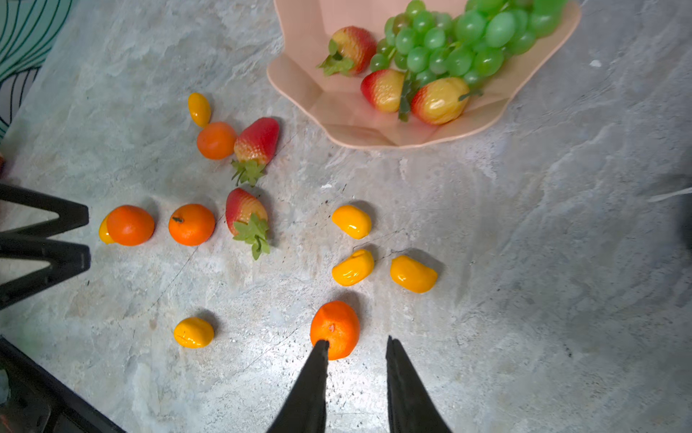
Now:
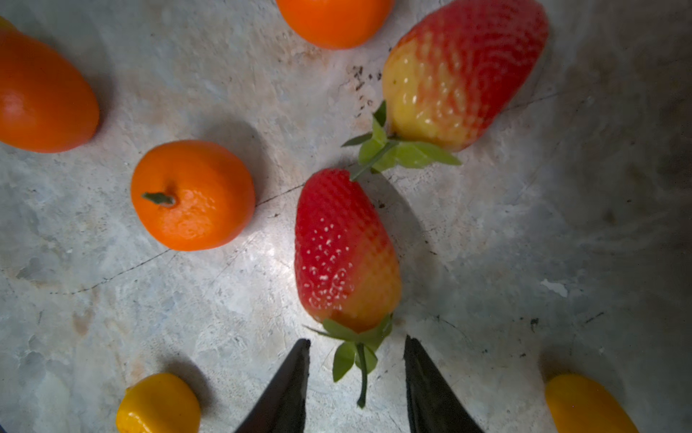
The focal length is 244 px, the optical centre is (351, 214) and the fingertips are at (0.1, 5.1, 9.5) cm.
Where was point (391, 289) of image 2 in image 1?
[260, 212]
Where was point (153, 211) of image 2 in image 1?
[176, 227]
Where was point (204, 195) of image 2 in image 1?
[194, 216]
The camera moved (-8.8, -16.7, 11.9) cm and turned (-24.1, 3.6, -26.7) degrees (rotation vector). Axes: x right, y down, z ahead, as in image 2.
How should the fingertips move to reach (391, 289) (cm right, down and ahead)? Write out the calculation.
Same point in image 1: (260, 212)
Lens distortion: small
Corrected for the turn = (260, 212) rotated by (24.1, -3.6, 26.7) degrees = (267, 50)
Disparity in y = 50 - 289 = -239 px
Pixels from centre = 50 - 214 = -164 px
Depth = (focal length * move down - pixels from centre * move ahead) / disparity = (244 * (-16.7) - (-164) * 11.9) / (-239) = (-4074.8 - (-1951.6)) / (-239) = -2123.2 / (-239) = 8.9 cm
Right of the camera ≈ 1.4 cm
Down from the camera ≈ 2.5 cm
Offset = (right, down, depth) - fingertips = (1.4, 2.5, 8.9) - (0.1, 5.1, 9.5) = (1.3, -2.6, -0.6) cm
If I closed now, would that point be between the fingertips? no
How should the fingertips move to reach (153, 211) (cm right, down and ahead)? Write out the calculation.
Same point in image 1: (176, 227)
Lens distortion: small
Corrected for the turn = (176, 227) rotated by (24.1, -3.6, 26.7) degrees = (165, 16)
Disparity in y = 16 - 211 = -195 px
Pixels from centre = 16 - 214 = -198 px
Depth = (focal length * move down - pixels from centre * move ahead) / disparity = (244 * (-16.7) - (-198) * 11.9) / (-195) = (-4074.8 - (-2356.2)) / (-195) = -1718.6 / (-195) = 8.8 cm
Right of the camera = (x - centre x) * depth / focal length = (153 - 351) * 8.8 / 244 = -7.1 cm
Down from the camera = (y - centre y) * depth / focal length = (211 - 214) * 8.8 / 244 = -0.1 cm
Offset = (right, down, depth) - fingertips = (-7.1, -0.1, 8.8) - (0.1, 5.1, 9.5) = (-7.2, -5.2, -0.7) cm
If I closed now, would that point be between the fingertips? no
